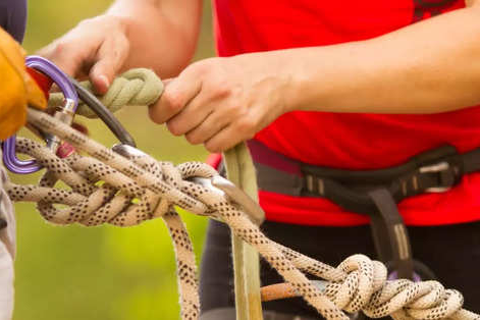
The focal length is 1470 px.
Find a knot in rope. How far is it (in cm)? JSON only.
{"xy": [109, 189], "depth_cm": 129.2}
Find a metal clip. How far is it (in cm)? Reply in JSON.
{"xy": [212, 184], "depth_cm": 130.6}
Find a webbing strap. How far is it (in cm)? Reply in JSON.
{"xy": [390, 233], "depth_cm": 159.8}
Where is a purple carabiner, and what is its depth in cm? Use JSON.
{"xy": [70, 102], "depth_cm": 130.8}
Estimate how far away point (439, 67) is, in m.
1.408
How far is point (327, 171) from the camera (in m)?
1.636
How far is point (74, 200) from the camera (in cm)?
129.9
